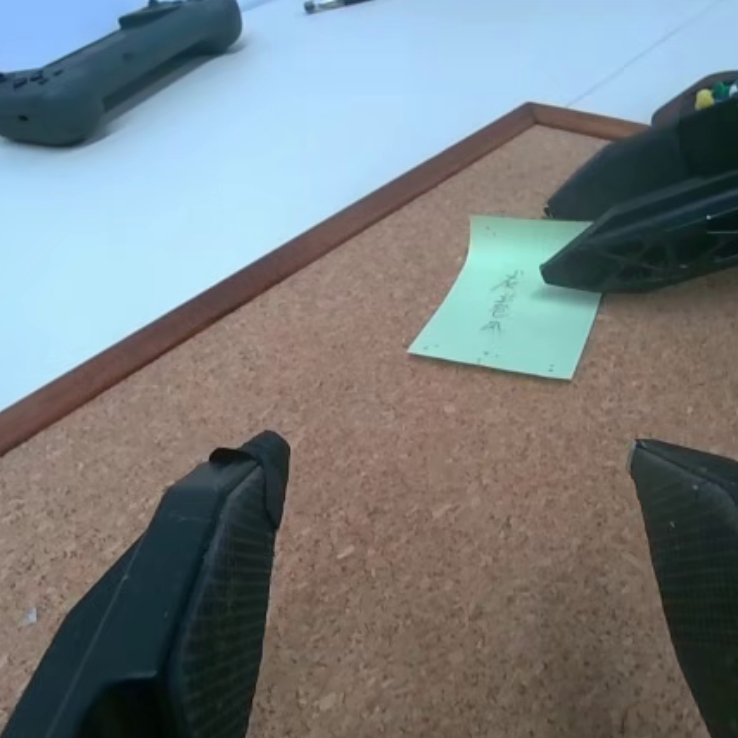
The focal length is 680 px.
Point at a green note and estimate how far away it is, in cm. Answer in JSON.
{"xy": [500, 320], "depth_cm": 22.0}
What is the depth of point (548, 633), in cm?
14.1
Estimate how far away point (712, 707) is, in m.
0.080
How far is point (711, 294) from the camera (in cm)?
21.5
